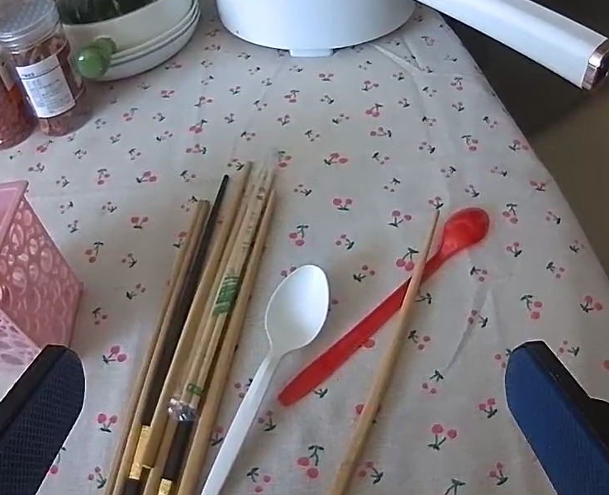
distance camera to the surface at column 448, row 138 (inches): 15.4
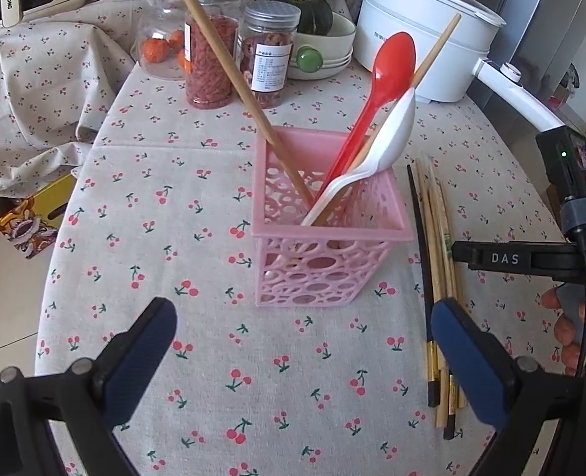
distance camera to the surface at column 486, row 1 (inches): 14.5
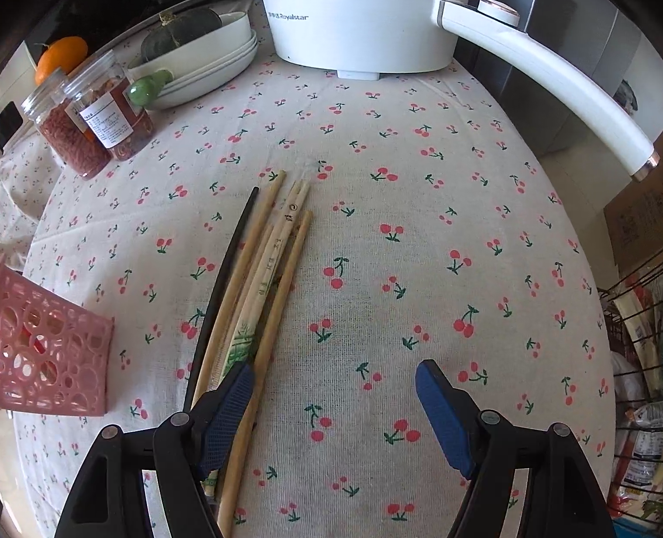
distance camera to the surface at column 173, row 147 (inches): 7.8
